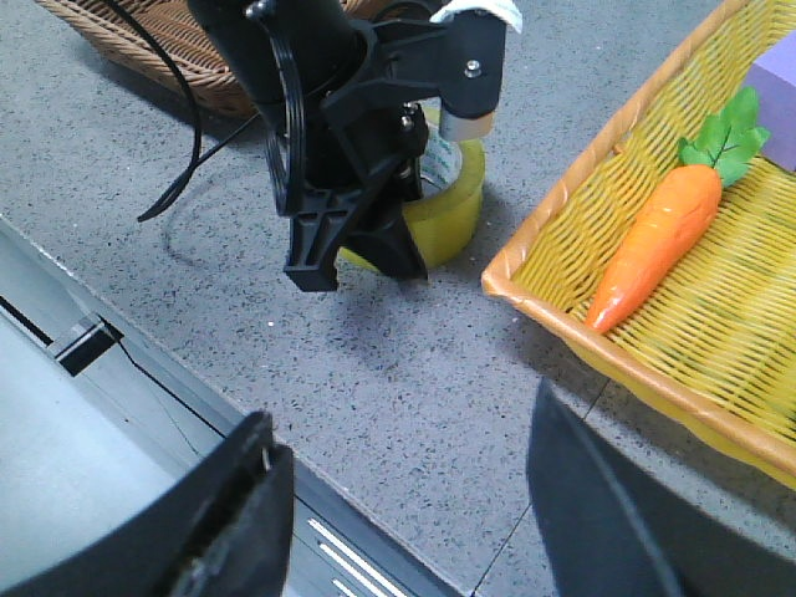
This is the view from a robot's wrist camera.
Is the toy carrot farther from the right or left edge of the photo? Answer: left
If this image were displayed mirrored, would the part of the yellow basket at (705, 353) show up on the right or left half? Answer: left
If a grasp were aimed at the exact centre of this view, on which side of the toy carrot would the gripper close, left or right? Answer: left
